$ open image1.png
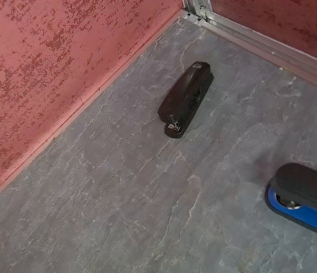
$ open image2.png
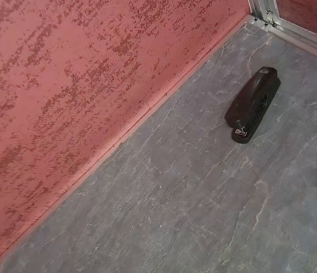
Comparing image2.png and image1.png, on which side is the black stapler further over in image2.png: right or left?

right

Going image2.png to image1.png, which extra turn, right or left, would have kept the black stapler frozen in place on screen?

left

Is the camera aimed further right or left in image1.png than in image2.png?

right

